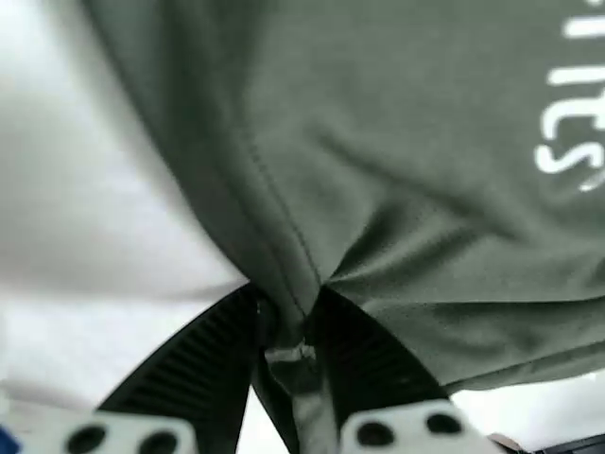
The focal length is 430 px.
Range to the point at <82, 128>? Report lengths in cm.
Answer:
8.1 cm
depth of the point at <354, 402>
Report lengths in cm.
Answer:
8.5 cm
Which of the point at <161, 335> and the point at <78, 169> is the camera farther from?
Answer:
The point at <161, 335>
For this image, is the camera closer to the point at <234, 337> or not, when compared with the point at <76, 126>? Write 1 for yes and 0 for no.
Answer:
0
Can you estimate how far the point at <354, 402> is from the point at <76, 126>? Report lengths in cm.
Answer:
7.5 cm
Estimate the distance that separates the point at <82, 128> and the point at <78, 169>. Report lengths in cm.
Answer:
0.9 cm
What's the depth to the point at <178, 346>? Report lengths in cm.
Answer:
9.6 cm
